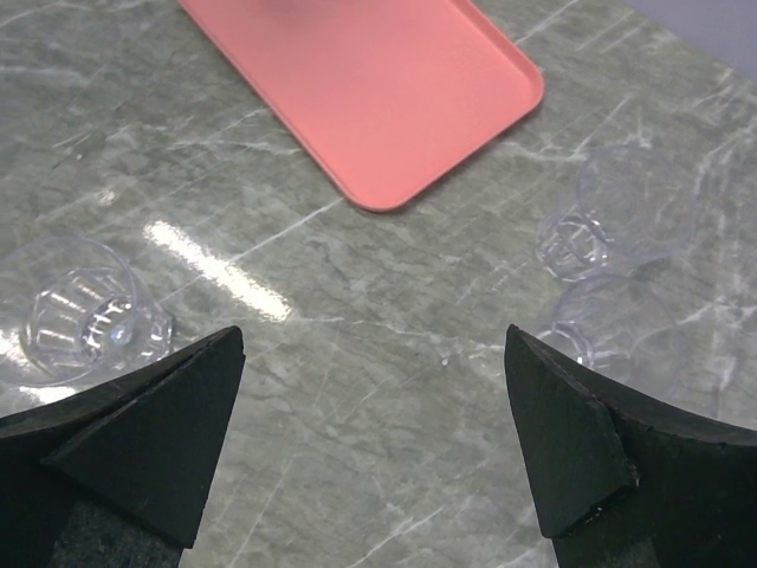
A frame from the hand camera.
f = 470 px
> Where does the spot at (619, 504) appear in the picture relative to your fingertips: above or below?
The spot at (619, 504) appears below the fingertips in the picture.
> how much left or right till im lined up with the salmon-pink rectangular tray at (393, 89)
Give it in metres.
Roughly 0.008 m right.
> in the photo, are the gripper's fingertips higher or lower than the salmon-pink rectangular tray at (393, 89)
In the photo, the gripper's fingertips appear lower than the salmon-pink rectangular tray at (393, 89).
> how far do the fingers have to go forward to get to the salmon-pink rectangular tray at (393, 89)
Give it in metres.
0.314 m along the approach axis.
